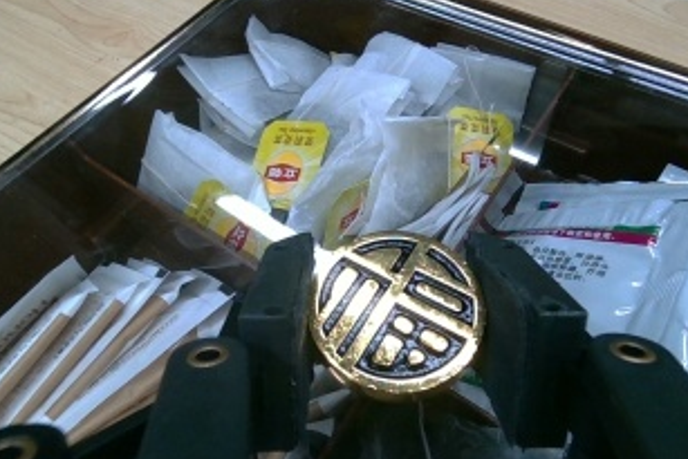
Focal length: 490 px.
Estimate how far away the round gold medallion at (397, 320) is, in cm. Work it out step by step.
Real span ≈ 3.1 cm
Edges: (397, 233), (397, 395)
Span in the image = 395 - 233 = 162 px
Depth = focal length * real span / span in the image = 490 * 3.1 / 162 = 9.4 cm
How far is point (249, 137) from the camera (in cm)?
17.1
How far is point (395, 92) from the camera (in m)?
0.16
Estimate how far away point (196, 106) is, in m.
0.18
